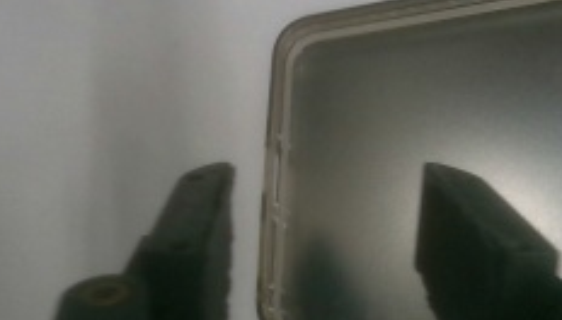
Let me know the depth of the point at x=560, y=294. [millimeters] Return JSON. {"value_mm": 67}
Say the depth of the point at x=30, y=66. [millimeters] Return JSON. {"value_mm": 162}
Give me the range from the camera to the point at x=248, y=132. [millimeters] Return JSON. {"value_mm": 204}
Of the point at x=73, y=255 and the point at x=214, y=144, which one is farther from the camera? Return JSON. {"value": "point at x=214, y=144"}
